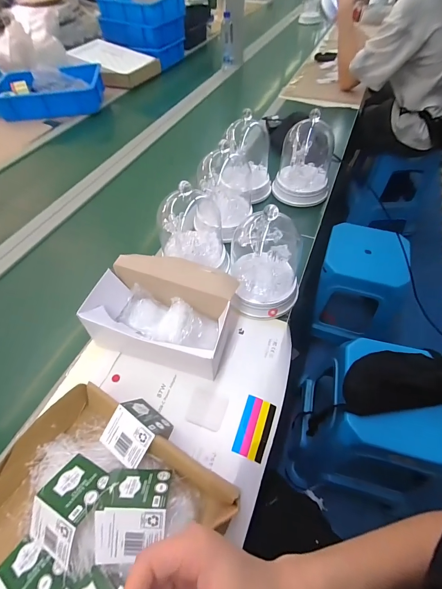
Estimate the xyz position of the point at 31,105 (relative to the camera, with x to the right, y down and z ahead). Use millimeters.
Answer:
(-717, -715, 1097)

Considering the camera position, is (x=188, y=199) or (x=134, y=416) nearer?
(x=134, y=416)

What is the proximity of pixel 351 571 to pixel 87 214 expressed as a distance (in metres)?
0.899

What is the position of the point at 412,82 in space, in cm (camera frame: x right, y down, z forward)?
(74.7, -82.8, 111.7)

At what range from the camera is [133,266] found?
52.4 cm

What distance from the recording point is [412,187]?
1654 mm

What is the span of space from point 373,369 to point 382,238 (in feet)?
1.700

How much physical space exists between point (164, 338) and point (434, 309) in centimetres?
186.9

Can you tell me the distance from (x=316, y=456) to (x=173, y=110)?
1.400 meters

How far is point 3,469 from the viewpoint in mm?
393

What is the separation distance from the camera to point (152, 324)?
52.8cm

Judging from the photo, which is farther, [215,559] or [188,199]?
[188,199]

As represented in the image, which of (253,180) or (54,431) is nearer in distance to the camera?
(54,431)

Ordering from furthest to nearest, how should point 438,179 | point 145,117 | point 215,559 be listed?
point 438,179, point 145,117, point 215,559

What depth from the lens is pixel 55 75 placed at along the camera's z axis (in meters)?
1.209

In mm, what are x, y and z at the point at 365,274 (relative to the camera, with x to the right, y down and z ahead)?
(523, -70, 1039)

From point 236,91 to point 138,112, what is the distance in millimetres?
513

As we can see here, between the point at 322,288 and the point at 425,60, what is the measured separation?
89.9 centimetres

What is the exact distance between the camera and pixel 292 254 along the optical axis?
54.6cm

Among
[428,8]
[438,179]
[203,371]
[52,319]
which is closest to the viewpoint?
[203,371]

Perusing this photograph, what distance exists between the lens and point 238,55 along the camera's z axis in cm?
143.8

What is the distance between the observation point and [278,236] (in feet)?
1.767

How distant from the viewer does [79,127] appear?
42.36 inches
